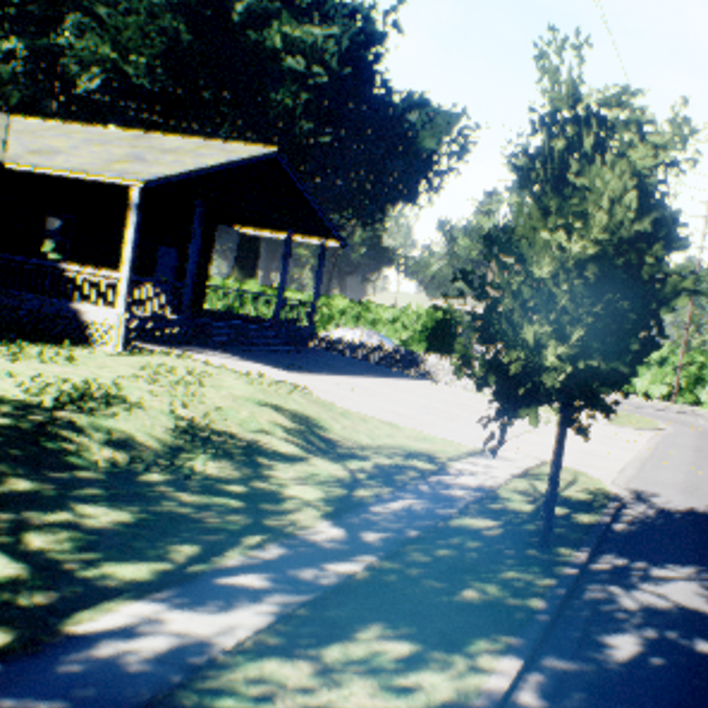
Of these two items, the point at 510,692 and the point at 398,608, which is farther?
the point at 398,608

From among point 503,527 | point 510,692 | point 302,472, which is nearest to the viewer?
point 510,692

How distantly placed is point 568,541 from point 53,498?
653cm

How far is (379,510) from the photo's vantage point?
10973 millimetres

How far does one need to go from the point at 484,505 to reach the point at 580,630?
4386 mm

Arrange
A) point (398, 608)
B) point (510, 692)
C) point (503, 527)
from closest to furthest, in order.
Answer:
point (510, 692), point (398, 608), point (503, 527)

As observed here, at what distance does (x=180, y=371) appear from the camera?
58.0 ft

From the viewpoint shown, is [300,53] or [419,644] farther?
[300,53]

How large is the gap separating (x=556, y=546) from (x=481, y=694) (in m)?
4.62

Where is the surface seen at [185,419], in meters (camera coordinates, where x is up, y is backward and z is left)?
(-1.16, -13.91, 2.71)

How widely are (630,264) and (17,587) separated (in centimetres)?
716

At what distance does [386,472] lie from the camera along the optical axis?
14.0 meters

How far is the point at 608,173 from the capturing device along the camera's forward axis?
334 inches

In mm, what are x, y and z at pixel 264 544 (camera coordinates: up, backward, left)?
(-2171, -8971, 927)

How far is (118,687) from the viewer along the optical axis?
564cm

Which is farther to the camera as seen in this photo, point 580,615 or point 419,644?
point 580,615

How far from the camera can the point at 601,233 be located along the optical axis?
883 cm

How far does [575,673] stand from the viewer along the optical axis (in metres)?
6.58

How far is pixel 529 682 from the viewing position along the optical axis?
634 centimetres

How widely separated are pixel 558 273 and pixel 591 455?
35.2ft

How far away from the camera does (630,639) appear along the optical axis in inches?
292

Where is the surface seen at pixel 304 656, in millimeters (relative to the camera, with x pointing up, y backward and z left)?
(-2446, -6280, 343)

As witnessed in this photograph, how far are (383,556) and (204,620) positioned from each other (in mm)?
2695
